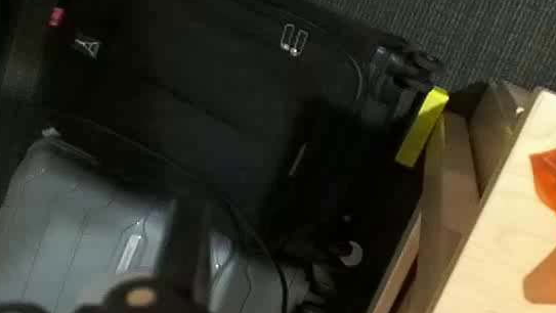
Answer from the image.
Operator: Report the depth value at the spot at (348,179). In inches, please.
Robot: About 43 in
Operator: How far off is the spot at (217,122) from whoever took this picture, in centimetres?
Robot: About 107 cm
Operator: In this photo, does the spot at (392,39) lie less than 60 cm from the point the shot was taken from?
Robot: No
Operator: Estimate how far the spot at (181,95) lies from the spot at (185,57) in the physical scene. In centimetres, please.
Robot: About 5 cm
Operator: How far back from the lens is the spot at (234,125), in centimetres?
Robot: About 107 cm
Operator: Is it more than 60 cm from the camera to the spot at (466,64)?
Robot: Yes
